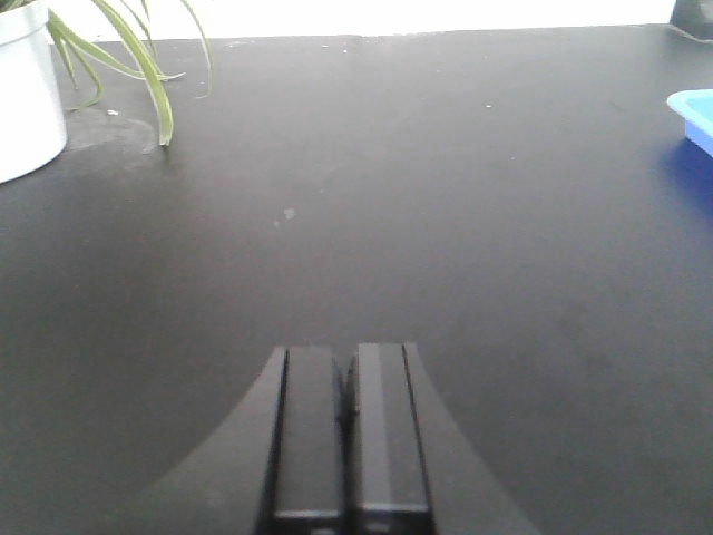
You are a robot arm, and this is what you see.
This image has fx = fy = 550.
In this image, the depth of the spot at pixel x=126, y=315 is roughly 33 centimeters.
The white pot seen at x=27, y=89 appears at a camera distance of 45 centimeters.
The estimated depth of the spot at pixel x=277, y=244 from the camera is 38 centimeters.
By my estimate, the spot at pixel x=148, y=494 is 7 centimeters from the camera.
The depth at the spot at pixel x=101, y=511 is 23 centimeters.
In camera coordinates, the spot at pixel x=176, y=78 has a depth of 66 centimeters.
